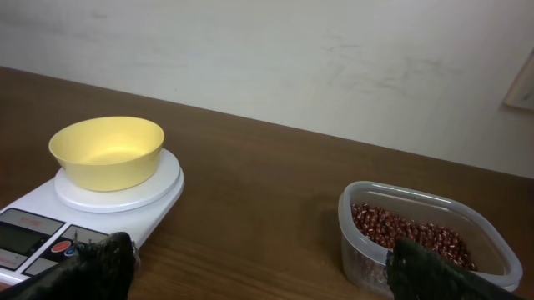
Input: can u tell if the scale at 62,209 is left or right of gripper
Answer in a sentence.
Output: In the photo, the scale at 62,209 is found to the left of the gripper.
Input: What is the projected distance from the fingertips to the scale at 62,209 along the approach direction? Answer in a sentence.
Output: Ignoring sideways offset, the scale at 62,209 is ahead of the fingertips along the approach axis by 6.5 in.
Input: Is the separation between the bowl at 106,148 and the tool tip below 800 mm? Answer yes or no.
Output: yes
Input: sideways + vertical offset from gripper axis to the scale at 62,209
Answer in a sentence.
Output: The sideways and vertical offset from the gripper's axis to the scale at 62,209 is 8.7 in to the left and 4.3 in down.
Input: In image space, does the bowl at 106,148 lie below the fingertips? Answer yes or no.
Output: No.
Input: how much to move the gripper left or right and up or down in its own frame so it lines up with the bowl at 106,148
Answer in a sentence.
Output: The sideways and vertical offset from the gripper's axis to the bowl at 106,148 is 8.5 in to the left and 3.1 in down.
